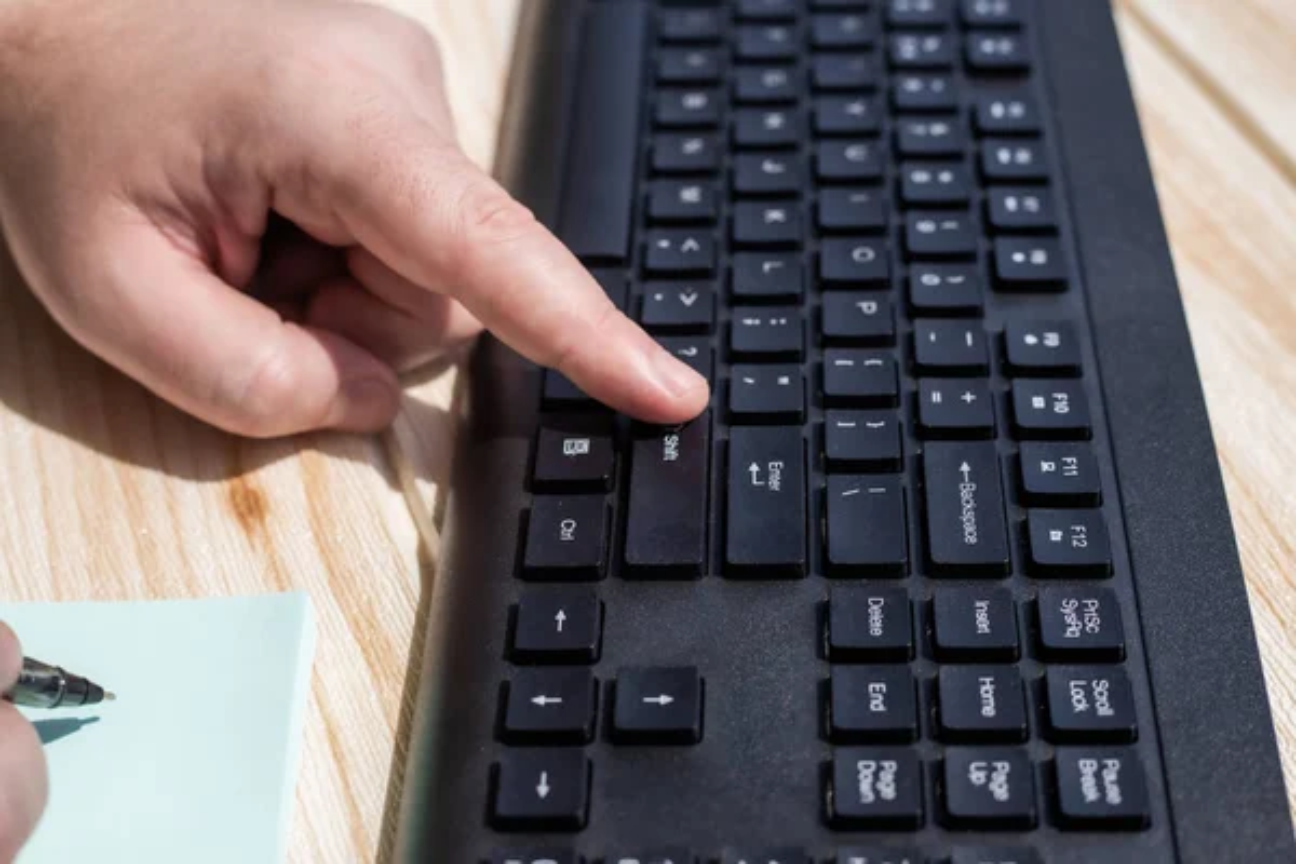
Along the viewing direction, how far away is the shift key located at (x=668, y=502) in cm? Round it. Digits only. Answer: 42
